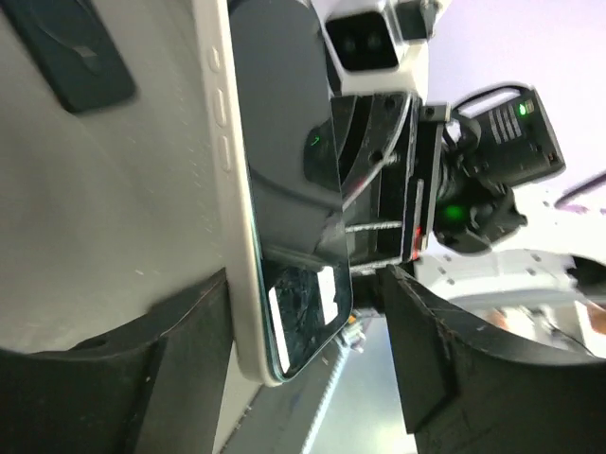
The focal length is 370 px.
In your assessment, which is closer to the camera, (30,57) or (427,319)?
(427,319)

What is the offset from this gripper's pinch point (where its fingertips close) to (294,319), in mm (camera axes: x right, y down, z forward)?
(-6, 15, -9)

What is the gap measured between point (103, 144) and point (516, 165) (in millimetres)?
322

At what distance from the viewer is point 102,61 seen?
311mm

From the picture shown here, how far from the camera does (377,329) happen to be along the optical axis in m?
0.77

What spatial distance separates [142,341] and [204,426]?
4.4cm

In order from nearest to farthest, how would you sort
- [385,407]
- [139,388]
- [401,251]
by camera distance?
[139,388] → [401,251] → [385,407]

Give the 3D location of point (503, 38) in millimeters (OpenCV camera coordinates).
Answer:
(342, -332, 640)

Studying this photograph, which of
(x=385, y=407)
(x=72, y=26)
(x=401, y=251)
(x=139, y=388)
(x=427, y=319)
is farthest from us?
(x=385, y=407)

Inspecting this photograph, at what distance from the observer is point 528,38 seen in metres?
0.62

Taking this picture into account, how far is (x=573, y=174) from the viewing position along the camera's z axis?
671 mm

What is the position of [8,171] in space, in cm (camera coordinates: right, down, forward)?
(-20.0, -3.7, 24.4)

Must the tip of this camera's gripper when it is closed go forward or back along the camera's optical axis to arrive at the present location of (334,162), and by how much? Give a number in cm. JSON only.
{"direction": "forward", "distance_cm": 3.0}

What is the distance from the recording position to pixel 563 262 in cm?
45.8

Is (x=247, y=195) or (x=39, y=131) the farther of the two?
(x=39, y=131)

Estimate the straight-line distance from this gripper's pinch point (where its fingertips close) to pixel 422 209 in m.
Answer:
0.11

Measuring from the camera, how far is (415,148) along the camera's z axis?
218 millimetres

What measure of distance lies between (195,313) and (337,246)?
9.3cm

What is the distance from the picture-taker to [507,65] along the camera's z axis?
2.152 ft

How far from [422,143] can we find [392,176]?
1.15 inches

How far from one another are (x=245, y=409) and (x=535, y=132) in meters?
0.37

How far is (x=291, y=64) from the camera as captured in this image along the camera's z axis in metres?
0.14

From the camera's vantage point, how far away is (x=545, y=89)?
0.64m

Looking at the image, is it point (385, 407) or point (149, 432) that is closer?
point (149, 432)

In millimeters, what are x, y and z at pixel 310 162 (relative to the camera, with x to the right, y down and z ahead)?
(1, -28, 158)

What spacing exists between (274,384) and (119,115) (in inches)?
11.68

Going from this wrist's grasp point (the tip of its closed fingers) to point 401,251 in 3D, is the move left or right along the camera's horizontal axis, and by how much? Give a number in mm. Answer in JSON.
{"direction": "right", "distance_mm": 55}
